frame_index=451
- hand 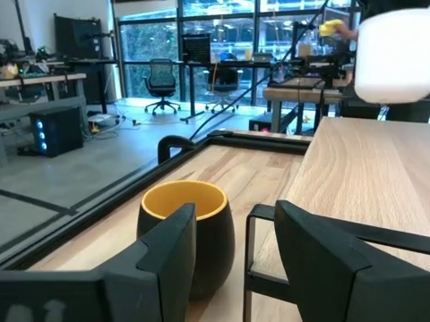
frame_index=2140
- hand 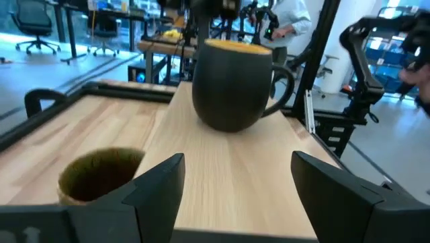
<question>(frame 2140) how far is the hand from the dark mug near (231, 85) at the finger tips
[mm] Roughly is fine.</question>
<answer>169 millimeters.</answer>
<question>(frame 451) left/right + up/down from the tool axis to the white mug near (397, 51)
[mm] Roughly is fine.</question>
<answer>Right by 201 millimeters / up by 65 millimeters.</answer>
